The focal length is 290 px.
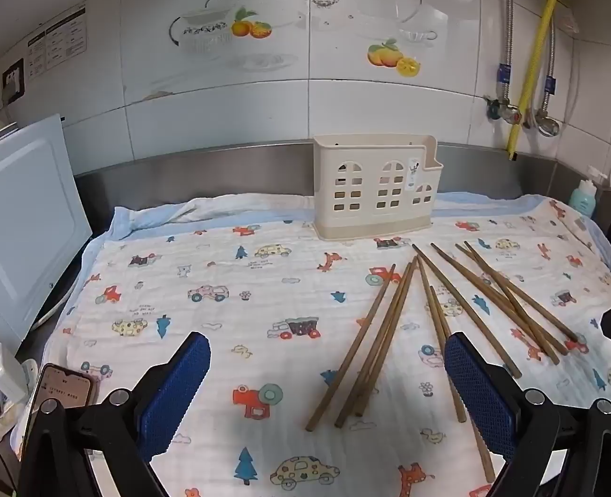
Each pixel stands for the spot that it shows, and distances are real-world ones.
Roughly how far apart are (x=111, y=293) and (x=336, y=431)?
0.333 metres

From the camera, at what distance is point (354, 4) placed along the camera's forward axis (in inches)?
13.82

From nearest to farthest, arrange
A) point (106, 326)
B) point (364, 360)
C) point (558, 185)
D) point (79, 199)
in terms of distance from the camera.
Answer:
point (364, 360)
point (106, 326)
point (79, 199)
point (558, 185)

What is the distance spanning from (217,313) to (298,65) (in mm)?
394

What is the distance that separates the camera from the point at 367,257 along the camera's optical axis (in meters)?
0.390

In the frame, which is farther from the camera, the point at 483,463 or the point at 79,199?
the point at 79,199

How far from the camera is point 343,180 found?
37.4cm

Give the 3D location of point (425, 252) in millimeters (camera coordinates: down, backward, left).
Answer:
(5, -394, -173)

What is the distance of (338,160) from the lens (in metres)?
0.355

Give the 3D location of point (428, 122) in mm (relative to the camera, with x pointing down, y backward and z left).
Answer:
(-242, -484, -231)

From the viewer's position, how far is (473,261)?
37.4 cm

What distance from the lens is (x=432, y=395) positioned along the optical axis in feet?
0.722

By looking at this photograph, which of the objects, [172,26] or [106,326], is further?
[172,26]

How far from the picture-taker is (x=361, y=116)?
47.3 centimetres

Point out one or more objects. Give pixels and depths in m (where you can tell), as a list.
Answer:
- phone [64, 389]
- printed cloth [210, 326]: 0.296 m
- white appliance [17, 222]
- cream plastic utensil holder [378, 186]: 0.385 m

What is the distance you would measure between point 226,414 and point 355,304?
182 mm

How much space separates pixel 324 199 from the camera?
1.286ft

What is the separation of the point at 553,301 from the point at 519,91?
46.0 centimetres
